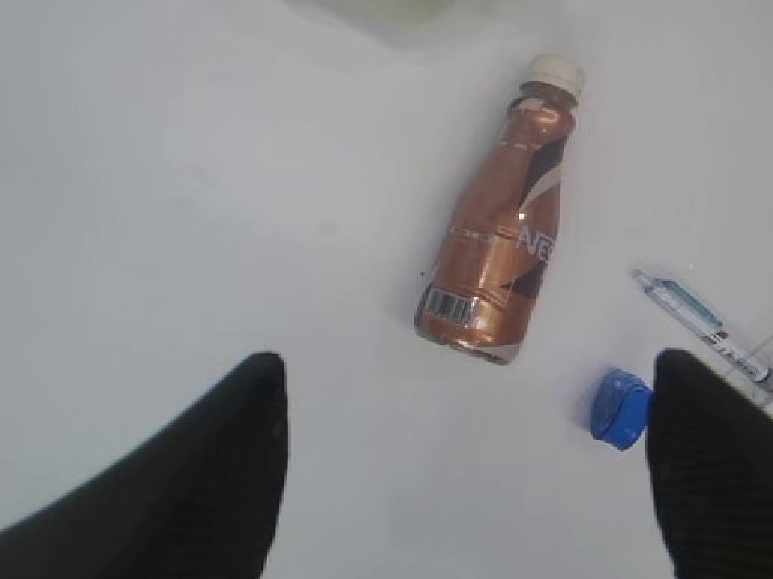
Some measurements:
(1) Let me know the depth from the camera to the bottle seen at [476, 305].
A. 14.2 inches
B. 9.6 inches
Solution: A
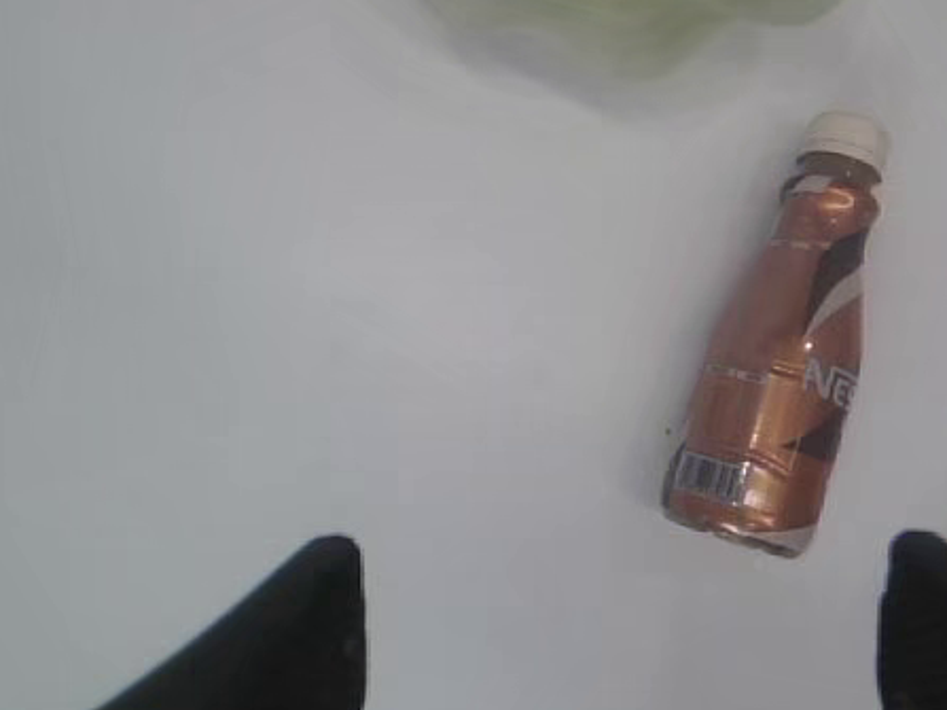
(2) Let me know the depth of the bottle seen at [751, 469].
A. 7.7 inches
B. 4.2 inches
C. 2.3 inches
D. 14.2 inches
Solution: D
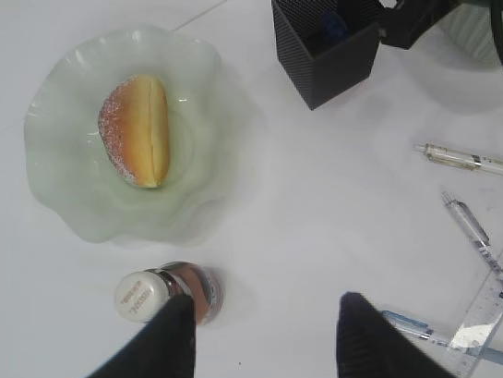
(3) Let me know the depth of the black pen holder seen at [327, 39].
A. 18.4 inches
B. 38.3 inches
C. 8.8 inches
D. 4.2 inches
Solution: A
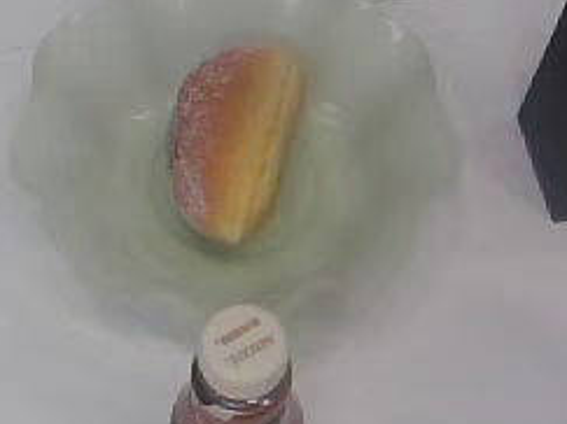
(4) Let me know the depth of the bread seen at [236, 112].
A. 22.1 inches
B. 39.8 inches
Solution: A
